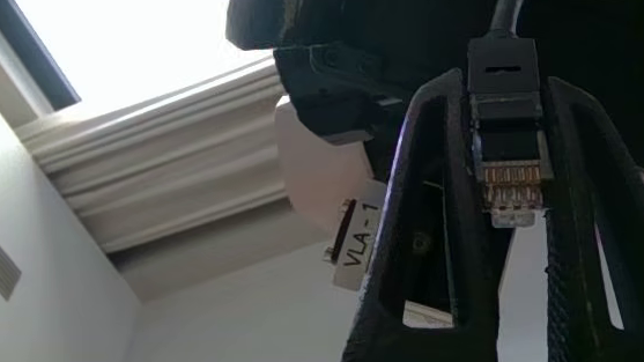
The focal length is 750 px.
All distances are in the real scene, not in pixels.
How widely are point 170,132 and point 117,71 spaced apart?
1.212 feet

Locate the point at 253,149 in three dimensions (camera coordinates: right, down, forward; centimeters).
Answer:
(-30.3, -15.2, 356.5)

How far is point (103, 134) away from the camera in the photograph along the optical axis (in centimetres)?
356.8

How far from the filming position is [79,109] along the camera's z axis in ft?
11.820

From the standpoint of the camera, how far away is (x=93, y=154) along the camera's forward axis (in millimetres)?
3693

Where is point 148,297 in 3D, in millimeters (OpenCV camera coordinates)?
(-887, 602, 4175)

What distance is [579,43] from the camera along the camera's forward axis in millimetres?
227

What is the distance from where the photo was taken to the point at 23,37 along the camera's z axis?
3538 mm

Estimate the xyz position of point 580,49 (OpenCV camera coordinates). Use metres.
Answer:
(0.083, -0.042, 0.228)

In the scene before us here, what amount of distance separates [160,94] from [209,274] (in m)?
1.056

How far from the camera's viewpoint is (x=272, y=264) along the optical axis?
3893 mm

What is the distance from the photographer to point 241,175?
3.655 metres

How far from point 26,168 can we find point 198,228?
0.835 metres

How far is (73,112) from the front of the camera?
360.2 centimetres

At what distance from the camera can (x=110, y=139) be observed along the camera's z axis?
360.8 cm
